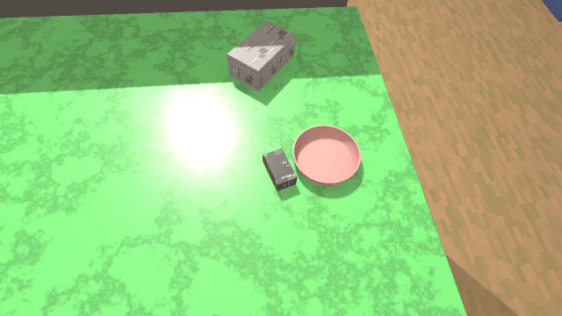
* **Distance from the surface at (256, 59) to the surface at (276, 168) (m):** 0.21 m
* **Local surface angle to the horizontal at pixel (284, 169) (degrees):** 0 degrees
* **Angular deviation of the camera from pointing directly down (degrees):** 31 degrees
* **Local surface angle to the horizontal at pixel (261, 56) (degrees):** 0 degrees
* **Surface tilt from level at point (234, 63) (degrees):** 89 degrees
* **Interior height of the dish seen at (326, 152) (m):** 0.02 m
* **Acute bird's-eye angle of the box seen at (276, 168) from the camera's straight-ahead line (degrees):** 28 degrees
